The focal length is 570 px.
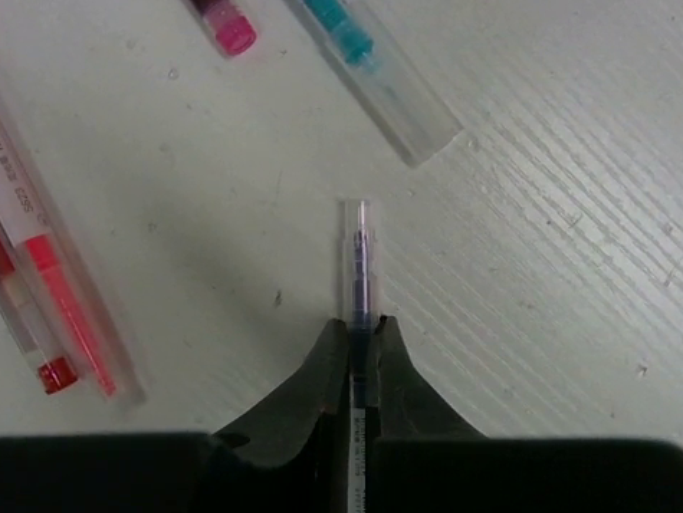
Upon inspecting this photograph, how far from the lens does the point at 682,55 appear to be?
0.142 meters

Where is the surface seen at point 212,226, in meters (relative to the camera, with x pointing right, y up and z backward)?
(-0.034, 0.008, -0.154)

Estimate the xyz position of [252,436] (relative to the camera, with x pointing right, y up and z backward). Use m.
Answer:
(-0.012, -0.023, -0.075)

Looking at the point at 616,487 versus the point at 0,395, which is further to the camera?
the point at 0,395

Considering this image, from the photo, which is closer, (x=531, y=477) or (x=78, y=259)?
(x=531, y=477)

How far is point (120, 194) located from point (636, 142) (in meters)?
0.138

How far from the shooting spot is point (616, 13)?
143 millimetres

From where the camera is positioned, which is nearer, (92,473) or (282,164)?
(92,473)

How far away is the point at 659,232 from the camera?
5.72 inches

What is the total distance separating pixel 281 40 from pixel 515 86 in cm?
6.3

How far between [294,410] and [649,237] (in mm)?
111

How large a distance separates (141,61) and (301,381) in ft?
0.331

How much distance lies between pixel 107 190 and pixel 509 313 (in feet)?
0.368

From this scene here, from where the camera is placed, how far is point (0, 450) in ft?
0.116

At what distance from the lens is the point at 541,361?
0.150m

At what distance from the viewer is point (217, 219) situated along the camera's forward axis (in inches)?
6.05

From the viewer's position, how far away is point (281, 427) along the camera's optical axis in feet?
0.259

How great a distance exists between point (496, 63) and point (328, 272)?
0.070 m

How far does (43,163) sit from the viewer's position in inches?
6.15

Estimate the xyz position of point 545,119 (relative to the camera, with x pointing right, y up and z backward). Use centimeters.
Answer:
(5.4, 3.6, -14.6)

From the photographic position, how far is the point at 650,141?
14.4 centimetres
